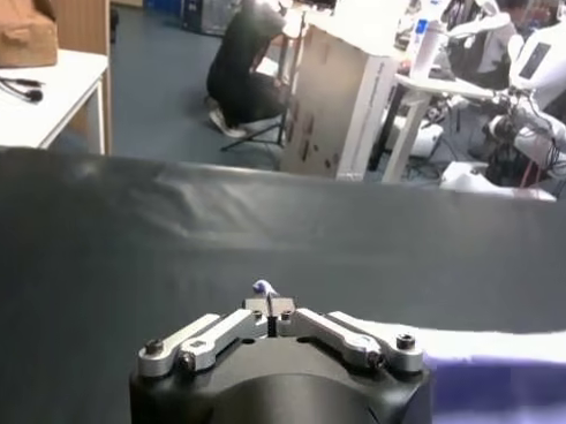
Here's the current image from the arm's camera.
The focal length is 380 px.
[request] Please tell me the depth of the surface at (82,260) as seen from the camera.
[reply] 353 millimetres
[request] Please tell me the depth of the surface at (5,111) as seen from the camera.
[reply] 603 millimetres
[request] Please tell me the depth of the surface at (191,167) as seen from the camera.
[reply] 544 millimetres
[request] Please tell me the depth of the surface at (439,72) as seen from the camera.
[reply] 1538 millimetres
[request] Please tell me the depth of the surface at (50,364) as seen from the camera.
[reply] 263 millimetres
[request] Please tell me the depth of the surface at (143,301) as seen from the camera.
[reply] 330 millimetres
